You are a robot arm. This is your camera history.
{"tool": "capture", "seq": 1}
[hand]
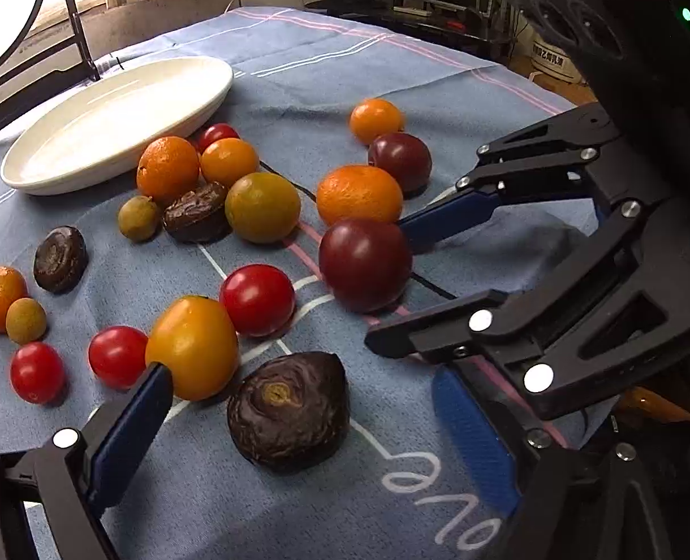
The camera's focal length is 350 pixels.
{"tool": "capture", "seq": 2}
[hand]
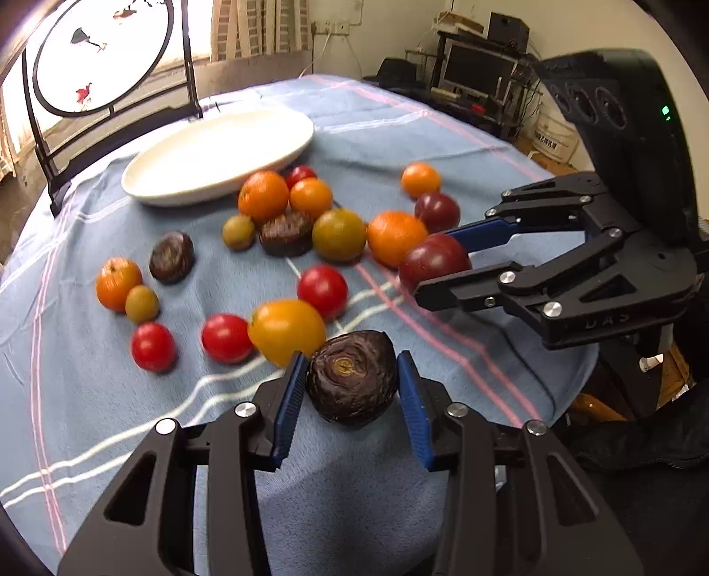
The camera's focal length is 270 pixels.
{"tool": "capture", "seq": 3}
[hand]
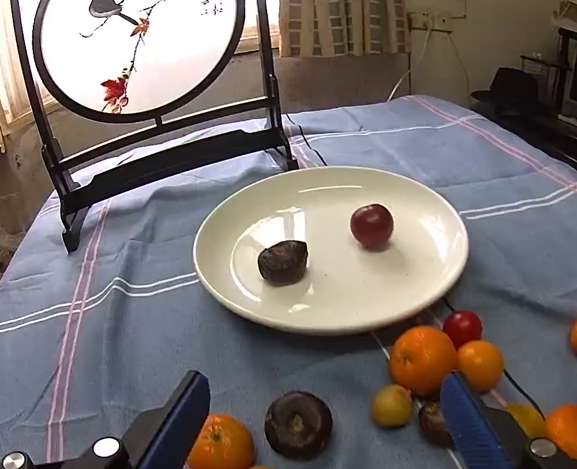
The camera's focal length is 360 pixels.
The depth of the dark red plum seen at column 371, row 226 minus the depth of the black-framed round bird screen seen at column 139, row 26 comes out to -75mm.
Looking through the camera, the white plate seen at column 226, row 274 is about 316mm away.
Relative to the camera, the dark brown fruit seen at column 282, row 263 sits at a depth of 295mm.
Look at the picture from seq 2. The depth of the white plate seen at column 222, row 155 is 296mm.
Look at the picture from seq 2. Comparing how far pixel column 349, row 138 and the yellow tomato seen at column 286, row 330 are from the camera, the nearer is the yellow tomato seen at column 286, row 330.
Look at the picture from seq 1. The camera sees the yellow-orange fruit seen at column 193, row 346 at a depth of 110mm.
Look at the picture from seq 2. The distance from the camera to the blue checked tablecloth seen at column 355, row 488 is 99mm.
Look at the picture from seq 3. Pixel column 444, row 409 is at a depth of 97mm.
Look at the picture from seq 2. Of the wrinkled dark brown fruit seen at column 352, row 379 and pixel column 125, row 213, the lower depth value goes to the wrinkled dark brown fruit seen at column 352, row 379.
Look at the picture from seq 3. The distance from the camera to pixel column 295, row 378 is 231mm.
